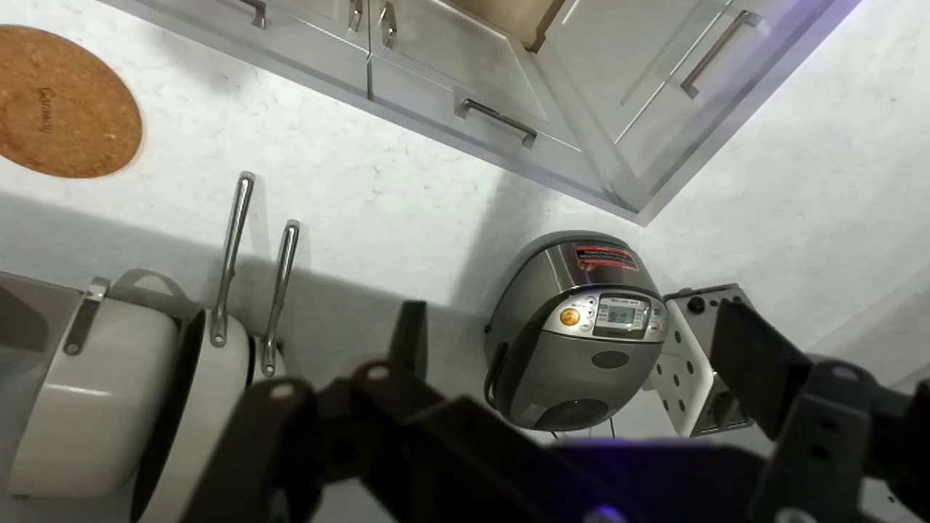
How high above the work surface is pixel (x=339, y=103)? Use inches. It's 0.0 inches up.
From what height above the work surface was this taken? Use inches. The camera is at 24.3 inches.
